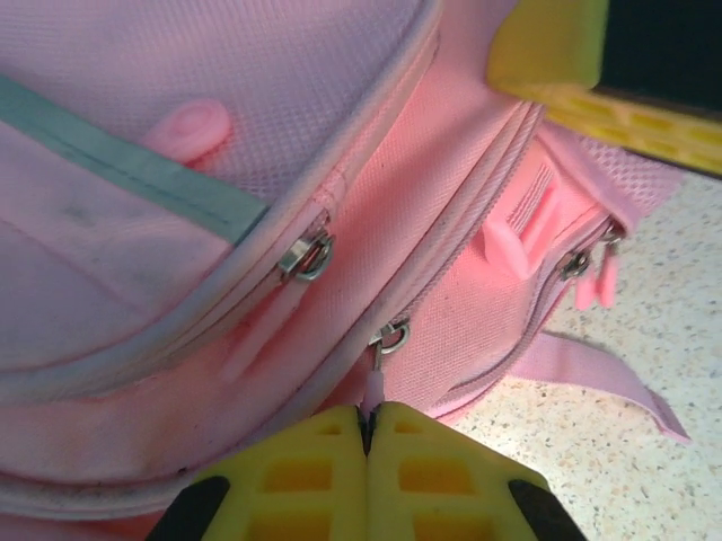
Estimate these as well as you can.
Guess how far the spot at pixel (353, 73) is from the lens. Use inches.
Approximately 3.6 in.
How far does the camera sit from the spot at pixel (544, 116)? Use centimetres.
That's 10.4 cm.
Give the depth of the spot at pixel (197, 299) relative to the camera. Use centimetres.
Maybe 8.2 cm.
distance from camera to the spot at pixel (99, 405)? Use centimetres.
Looks like 9.0 cm.
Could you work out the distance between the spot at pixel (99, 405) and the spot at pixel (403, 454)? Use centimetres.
Approximately 6.4 cm.
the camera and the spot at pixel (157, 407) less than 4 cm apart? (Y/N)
N
